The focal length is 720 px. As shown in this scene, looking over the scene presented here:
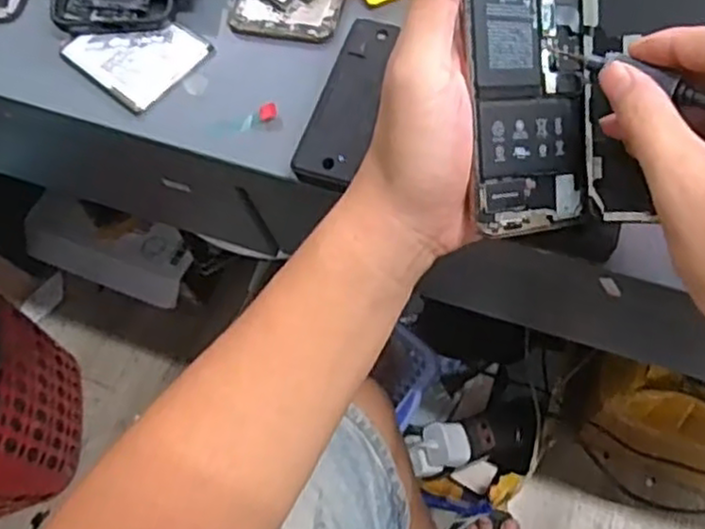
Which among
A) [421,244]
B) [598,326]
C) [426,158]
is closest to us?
[426,158]

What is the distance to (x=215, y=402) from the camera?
0.34 meters

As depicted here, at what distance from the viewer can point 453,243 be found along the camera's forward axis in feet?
1.13

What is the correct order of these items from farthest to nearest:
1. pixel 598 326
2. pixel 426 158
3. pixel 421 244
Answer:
pixel 598 326
pixel 421 244
pixel 426 158

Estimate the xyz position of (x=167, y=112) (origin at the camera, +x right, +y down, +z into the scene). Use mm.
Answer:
(-108, -92, 442)

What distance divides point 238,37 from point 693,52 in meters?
0.28

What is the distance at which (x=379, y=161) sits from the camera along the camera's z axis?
321 millimetres

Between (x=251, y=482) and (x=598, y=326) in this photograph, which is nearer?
(x=251, y=482)

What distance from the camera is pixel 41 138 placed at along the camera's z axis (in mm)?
1102

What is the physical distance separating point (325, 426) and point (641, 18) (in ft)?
0.83

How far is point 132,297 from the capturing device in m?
1.18

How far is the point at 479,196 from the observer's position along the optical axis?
328mm

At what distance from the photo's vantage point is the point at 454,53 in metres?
0.31

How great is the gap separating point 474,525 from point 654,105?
80.9 centimetres

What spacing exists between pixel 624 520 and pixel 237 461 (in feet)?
2.67

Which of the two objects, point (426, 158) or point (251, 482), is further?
point (251, 482)

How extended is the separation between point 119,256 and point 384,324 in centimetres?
88.9

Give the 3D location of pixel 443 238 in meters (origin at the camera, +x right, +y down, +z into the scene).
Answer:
(0.044, -0.013, 0.341)

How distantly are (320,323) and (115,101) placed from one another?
207mm

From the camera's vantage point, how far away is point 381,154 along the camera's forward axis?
0.32 metres

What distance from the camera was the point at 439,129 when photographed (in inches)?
11.77

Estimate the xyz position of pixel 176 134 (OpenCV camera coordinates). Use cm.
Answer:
(-10.3, -7.9, 44.1)
